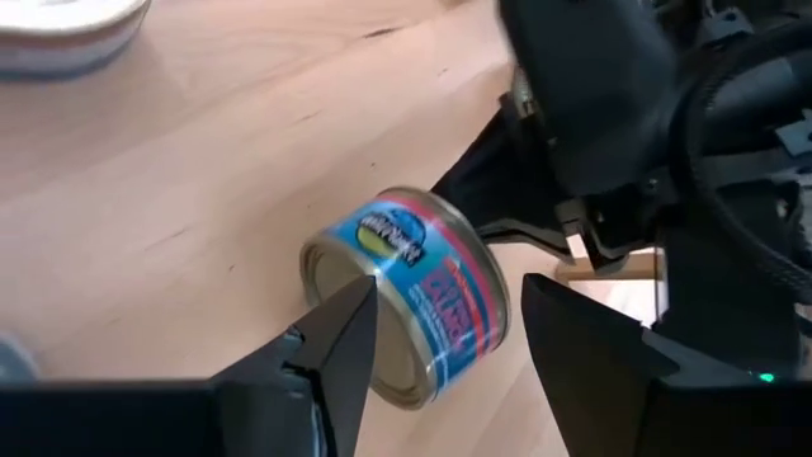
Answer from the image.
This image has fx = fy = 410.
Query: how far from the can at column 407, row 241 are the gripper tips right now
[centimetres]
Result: 3.2 centimeters
